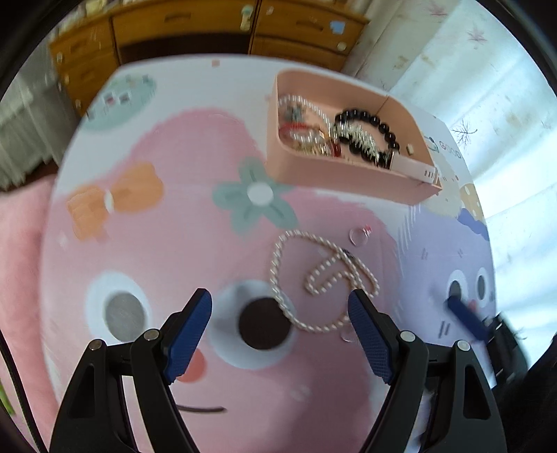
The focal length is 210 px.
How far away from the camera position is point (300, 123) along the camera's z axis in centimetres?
20.3

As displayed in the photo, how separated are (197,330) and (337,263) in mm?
124

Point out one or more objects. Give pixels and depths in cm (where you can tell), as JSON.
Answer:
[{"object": "black bead bracelet", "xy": [369, 125]}, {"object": "red stone", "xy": [359, 235], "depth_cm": 18.7}, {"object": "pink cushion", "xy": [21, 279]}, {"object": "pink tray", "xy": [334, 174], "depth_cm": 16.7}, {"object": "colourful mat", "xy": [174, 227], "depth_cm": 15.4}, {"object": "white pearl necklace", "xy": [313, 275]}]

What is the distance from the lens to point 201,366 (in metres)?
0.130

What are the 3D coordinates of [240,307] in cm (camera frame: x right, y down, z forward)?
(-2.7, 5.1, 14.9)

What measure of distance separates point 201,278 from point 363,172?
15.2 cm

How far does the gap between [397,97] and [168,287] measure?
0.460 meters

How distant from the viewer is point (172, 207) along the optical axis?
0.516ft

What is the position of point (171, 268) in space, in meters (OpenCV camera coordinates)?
(-0.079, 0.024, 0.145)

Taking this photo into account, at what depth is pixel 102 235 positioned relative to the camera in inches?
5.37

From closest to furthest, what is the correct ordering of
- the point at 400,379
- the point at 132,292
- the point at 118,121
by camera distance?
the point at 400,379 → the point at 132,292 → the point at 118,121

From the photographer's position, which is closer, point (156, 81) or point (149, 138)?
point (149, 138)

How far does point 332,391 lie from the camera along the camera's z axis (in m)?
0.143

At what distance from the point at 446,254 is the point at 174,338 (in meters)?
0.296

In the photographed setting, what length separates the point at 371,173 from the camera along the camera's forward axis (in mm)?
162

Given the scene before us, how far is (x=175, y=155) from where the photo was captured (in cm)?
16.9

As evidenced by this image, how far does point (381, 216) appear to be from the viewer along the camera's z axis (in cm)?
20.0

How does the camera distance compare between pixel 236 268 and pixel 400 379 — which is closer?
pixel 400 379
